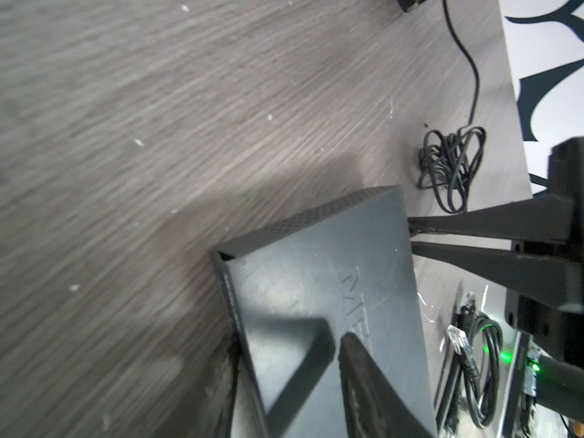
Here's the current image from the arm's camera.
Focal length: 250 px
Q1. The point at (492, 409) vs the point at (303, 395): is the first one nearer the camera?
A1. no

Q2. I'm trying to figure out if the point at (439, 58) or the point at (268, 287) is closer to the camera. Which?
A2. point at (268, 287)

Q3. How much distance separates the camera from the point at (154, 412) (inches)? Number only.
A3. 3.3

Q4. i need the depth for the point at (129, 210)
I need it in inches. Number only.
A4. 3.0

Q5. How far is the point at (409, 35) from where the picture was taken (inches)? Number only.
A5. 7.2

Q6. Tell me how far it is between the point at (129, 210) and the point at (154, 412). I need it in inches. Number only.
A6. 2.5

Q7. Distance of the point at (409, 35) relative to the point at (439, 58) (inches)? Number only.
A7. 2.0

